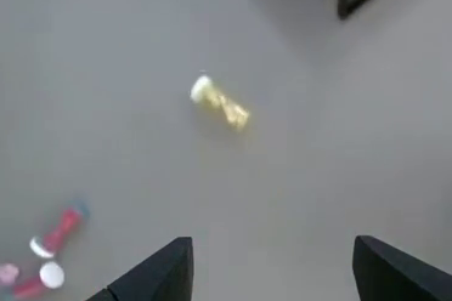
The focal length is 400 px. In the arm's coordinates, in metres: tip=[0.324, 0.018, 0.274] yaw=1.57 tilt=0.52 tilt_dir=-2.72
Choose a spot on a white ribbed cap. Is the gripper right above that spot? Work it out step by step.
White ribbed cap: at (51, 272)
Where the gripper would land: (323, 242)
Offset right in the image ≈ -0.274 m
Offset up in the image ≈ -0.034 m
Image right, in the arm's axes = (cos(yaw), sin(yaw)) = (cos(1.57), sin(1.57)) = (0.001, 1.000)
Image up, in the arm's axes = (-sin(yaw), cos(yaw)) = (-1.000, 0.001)
Move = offset right · image right + offset up · image up = -0.274 · (0.001, 1.000) + (-0.034) · (-1.000, 0.001) = (0.034, -0.274) m
Target = tip + move = (0.324, 0.018) + (0.034, -0.274) = (0.358, -0.256) m
Length of the move = √(0.034² + (-0.274)²) = 0.276 m
Lined up (within 0.02 m)? 0.276 ≥ 0.02, so no
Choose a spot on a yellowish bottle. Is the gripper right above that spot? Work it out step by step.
Yellowish bottle: at (208, 96)
Where the gripper would land: (323, 242)
Offset right in the image ≈ -0.110 m
Offset up in the image ≈ 0.145 m
Image right, in the arm's axes = (cos(yaw), sin(yaw)) = (cos(1.57), sin(1.57)) = (0.001, 1.000)
Image up, in the arm's axes = (-sin(yaw), cos(yaw)) = (-1.000, 0.001)
Move = offset right · image right + offset up · image up = -0.110 · (0.001, 1.000) + 0.145 · (-1.000, 0.001) = (-0.145, -0.110) m
Target = tip + move = (0.324, 0.018) + (-0.145, -0.110) = (0.179, -0.092) m
Length of the move = √((-0.145)² + (-0.110)²) = 0.182 m
Lined up (within 0.02 m)? 0.182 ≥ 0.02, so no
